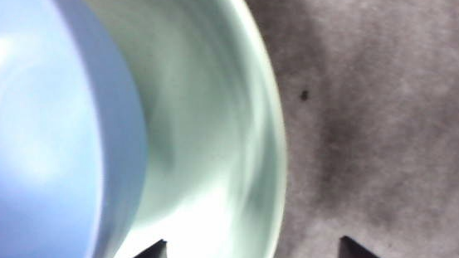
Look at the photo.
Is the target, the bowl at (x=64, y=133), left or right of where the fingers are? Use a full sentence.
Relative to my fingers, the bowl at (x=64, y=133) is on my left.
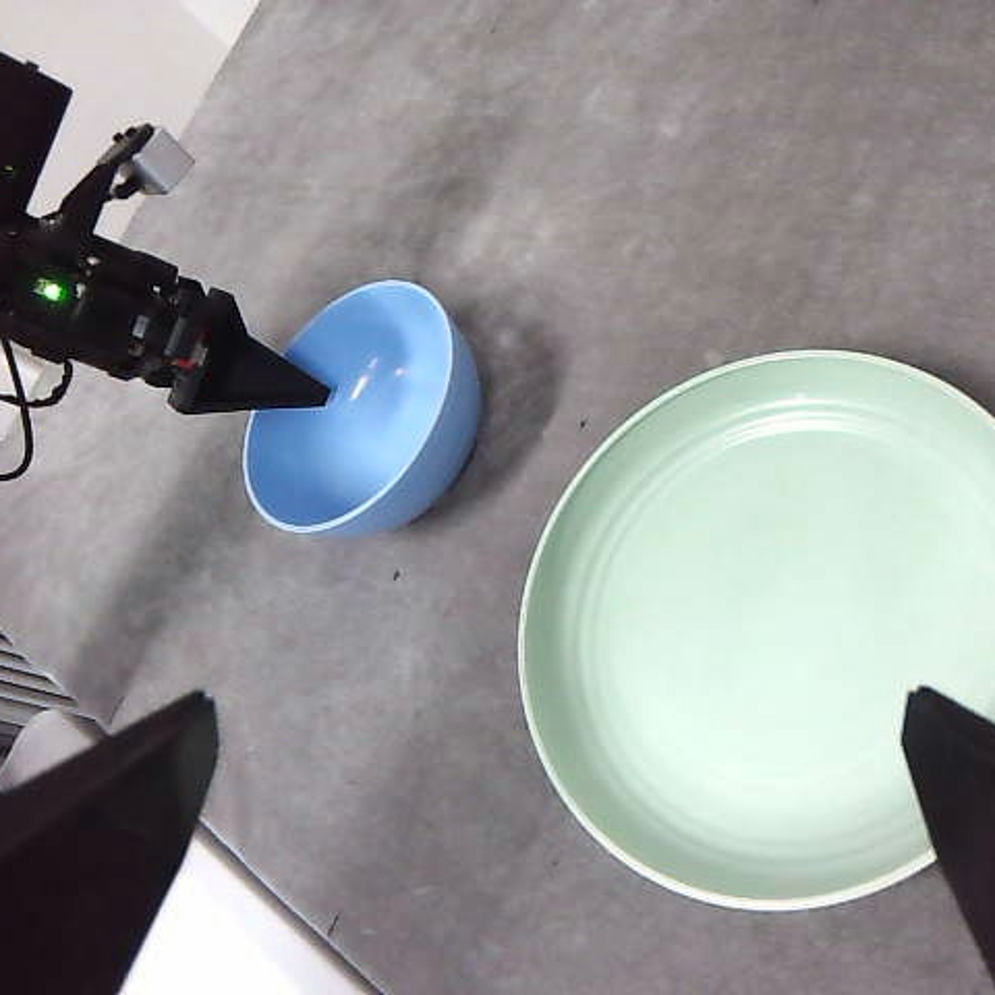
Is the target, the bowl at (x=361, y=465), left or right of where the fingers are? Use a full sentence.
Relative to my fingers, the bowl at (x=361, y=465) is on my left.
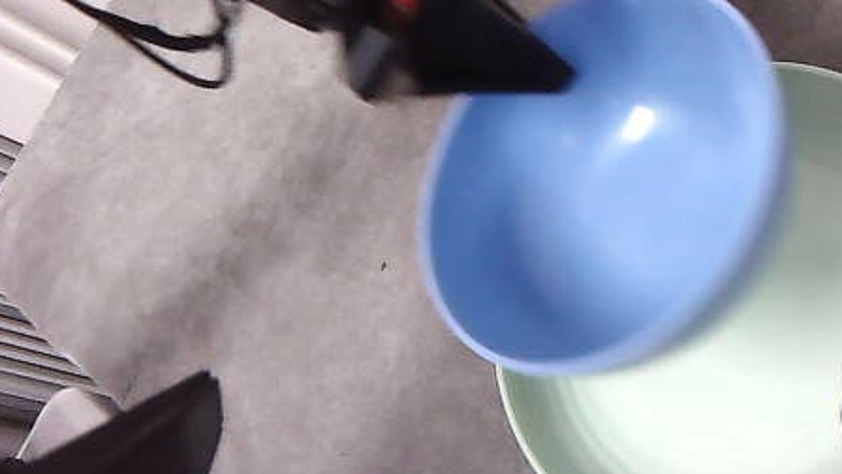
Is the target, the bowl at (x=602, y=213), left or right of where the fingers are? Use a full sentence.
Relative to my fingers, the bowl at (x=602, y=213) is on my right.
